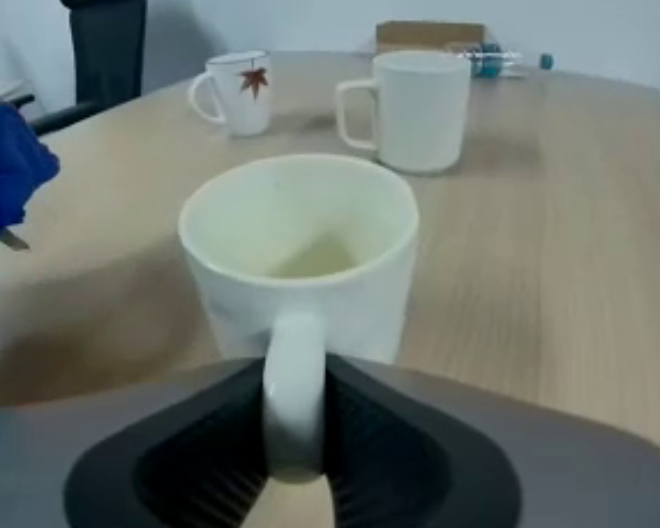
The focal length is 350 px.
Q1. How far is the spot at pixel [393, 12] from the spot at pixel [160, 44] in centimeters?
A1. Approx. 86.4 centimetres.

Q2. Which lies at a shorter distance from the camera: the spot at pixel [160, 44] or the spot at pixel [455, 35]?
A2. The spot at pixel [455, 35].

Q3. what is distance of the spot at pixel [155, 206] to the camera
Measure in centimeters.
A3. Approx. 29.2 centimetres.

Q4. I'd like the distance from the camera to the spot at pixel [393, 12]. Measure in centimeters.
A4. Approx. 67.6 centimetres.

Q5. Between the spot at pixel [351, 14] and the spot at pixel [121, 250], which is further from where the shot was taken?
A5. The spot at pixel [351, 14].

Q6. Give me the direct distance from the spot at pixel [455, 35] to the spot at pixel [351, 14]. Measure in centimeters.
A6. Approx. 28.7 centimetres.

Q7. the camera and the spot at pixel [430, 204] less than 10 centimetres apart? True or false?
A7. False.

